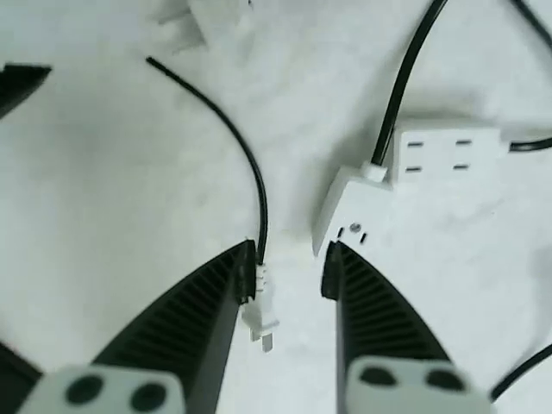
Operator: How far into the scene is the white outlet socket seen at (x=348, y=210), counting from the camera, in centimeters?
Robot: 18.9 centimeters
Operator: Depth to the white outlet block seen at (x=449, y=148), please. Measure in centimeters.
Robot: 17.8 centimeters
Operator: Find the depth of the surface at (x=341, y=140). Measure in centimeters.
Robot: 19.6 centimeters
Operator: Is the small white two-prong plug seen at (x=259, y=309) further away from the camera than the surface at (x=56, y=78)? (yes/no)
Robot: Yes
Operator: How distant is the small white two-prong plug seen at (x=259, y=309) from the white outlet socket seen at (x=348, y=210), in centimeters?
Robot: 9.0 centimeters
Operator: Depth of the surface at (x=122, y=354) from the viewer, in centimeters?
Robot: 8.4 centimeters
